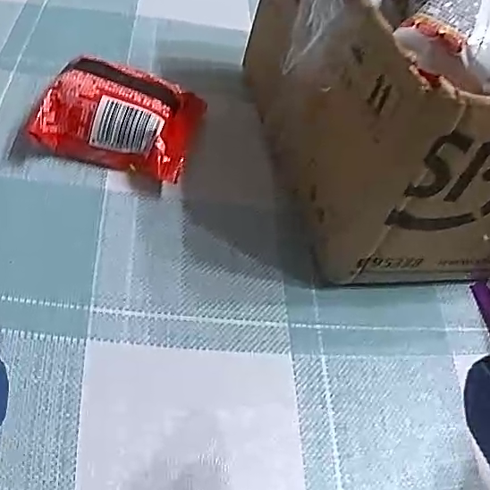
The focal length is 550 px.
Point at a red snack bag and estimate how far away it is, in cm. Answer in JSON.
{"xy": [104, 113], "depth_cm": 25.9}
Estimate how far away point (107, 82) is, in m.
0.268
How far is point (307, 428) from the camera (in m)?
0.207
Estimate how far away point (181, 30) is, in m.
0.379
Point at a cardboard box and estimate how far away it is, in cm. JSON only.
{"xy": [417, 181], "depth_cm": 20.1}
